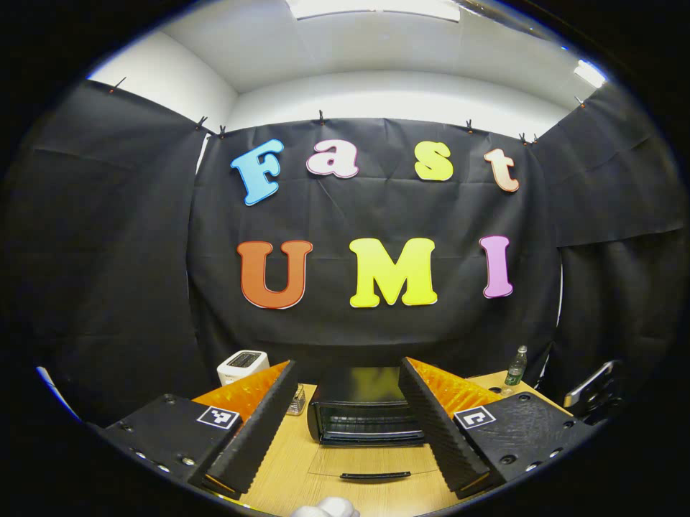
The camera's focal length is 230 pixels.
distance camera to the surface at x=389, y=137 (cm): 87
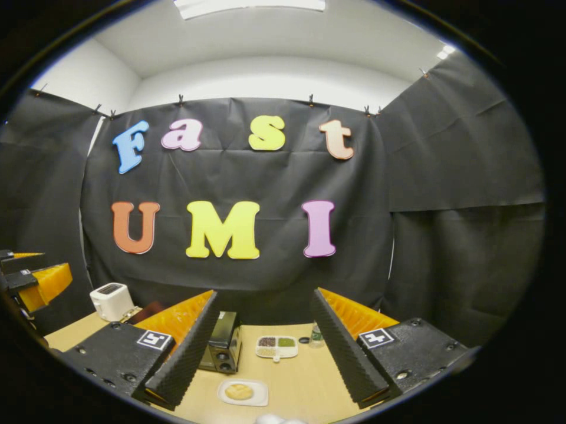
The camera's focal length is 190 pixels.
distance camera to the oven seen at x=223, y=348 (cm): 34
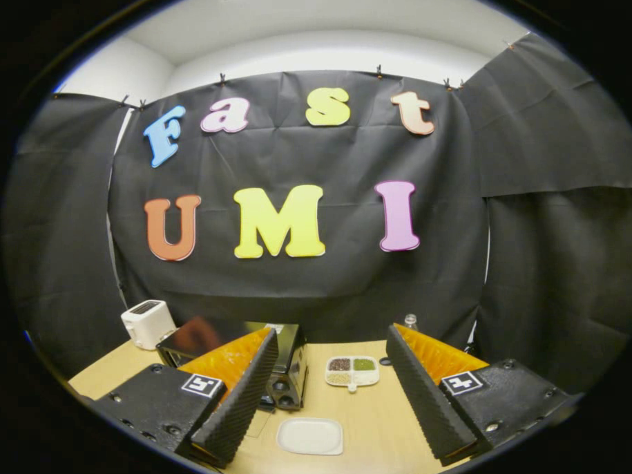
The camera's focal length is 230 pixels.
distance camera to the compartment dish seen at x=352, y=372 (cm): 53
